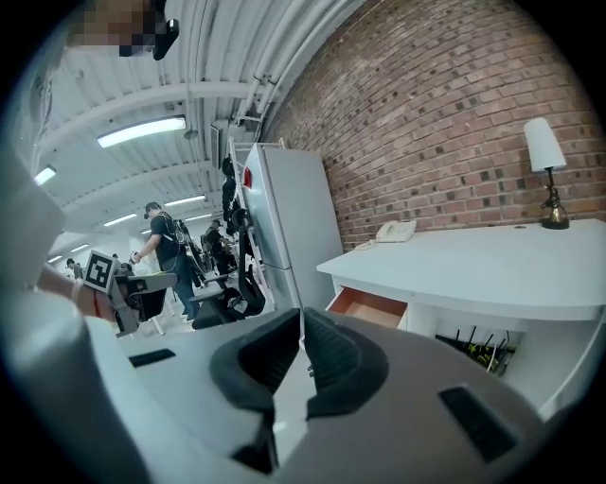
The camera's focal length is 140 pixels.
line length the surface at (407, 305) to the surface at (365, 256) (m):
0.26
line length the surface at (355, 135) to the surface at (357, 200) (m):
0.47
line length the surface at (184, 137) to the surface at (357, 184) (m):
2.17
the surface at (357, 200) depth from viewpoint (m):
0.99
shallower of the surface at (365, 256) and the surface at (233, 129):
surface at (365, 256)
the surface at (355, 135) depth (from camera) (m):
0.83
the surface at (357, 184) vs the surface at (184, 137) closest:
surface at (357, 184)
